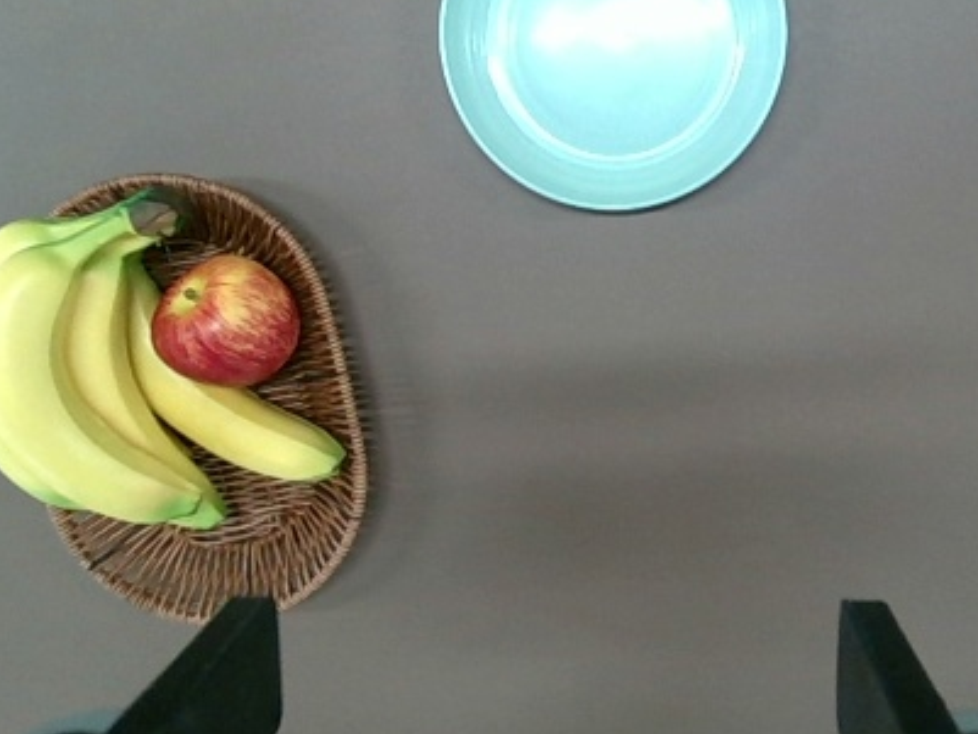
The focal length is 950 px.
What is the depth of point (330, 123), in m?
0.572
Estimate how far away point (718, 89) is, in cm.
55.4
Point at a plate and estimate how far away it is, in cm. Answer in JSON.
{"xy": [610, 1], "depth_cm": 55.2}
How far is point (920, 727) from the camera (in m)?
0.114
